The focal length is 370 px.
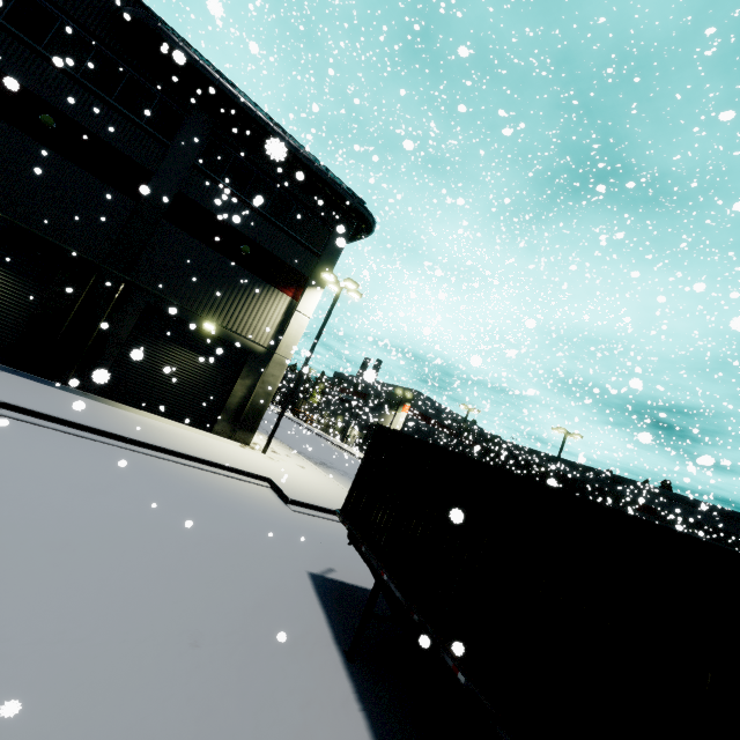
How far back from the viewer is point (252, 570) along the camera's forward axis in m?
7.25

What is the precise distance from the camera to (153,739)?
340cm

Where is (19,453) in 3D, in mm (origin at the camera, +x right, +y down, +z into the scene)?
(-7436, 1776, 7840)

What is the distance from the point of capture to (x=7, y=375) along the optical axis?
40.9 feet

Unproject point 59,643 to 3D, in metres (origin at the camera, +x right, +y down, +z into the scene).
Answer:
(-3.31, 2.92, 3.95)

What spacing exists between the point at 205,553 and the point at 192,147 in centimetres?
1664

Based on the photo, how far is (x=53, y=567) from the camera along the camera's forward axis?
5.02 metres

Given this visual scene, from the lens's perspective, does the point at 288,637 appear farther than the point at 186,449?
No

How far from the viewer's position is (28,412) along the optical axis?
10047 millimetres

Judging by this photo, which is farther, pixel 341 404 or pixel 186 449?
pixel 341 404

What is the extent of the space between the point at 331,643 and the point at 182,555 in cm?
304

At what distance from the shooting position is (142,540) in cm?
660

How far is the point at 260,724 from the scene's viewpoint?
13.2 feet

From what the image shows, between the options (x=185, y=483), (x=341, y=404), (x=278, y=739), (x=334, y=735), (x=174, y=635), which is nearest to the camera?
(x=278, y=739)

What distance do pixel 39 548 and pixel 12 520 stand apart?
834 millimetres

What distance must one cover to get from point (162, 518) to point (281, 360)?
1226cm

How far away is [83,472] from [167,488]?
6.05ft

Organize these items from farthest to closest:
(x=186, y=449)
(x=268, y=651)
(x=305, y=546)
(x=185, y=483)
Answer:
(x=186, y=449)
(x=185, y=483)
(x=305, y=546)
(x=268, y=651)

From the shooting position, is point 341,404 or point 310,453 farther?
point 341,404

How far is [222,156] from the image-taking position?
56.2ft

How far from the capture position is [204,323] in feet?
56.9

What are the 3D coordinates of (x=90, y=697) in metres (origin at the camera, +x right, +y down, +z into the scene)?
(-2.66, 3.12, 3.52)

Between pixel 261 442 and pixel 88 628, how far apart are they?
18232 mm
